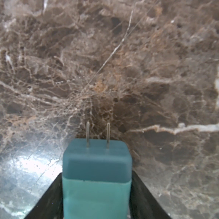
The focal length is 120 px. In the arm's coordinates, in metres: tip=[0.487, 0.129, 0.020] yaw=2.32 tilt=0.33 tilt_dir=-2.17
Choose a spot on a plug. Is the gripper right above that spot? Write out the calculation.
Plug: pixel (96, 170)
Going straight down, the gripper lands at: (96, 178)
Error right in the picture ≈ 0.002 m
Error up in the picture ≈ 0.021 m
Picture right, in the arm's axes = (cos(yaw), sin(yaw)) = (cos(2.32), sin(2.32)) = (-0.681, 0.732)
Picture up, in the arm's axes = (-sin(yaw), cos(yaw)) = (-0.732, -0.681)
Move = error right × picture right + error up × picture up = 0.002 × (-0.681, 0.732) + 0.021 × (-0.732, -0.681) = (-0.017, -0.013) m
New position = tip + move = (0.487, 0.129) + (-0.017, -0.013) = (0.470, 0.116) m
Length of the move = √((-0.017)² + (-0.013)²) = 0.021 m
Lined up (within 0.02 m)? 0.021 ≥ 0.02, so no
